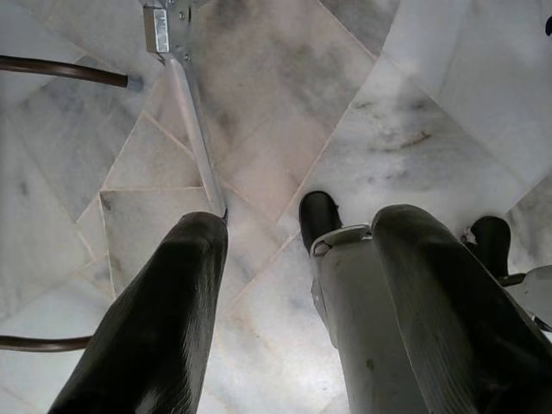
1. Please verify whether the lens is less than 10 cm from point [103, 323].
yes
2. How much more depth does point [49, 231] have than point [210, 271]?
approx. 58.5 cm
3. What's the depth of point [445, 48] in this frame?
approx. 60.2 cm
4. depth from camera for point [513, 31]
approx. 59.7 cm
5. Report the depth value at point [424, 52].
approx. 60.4 cm
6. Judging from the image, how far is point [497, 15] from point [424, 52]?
approx. 13.2 cm
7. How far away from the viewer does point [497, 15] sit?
approx. 59.4 cm
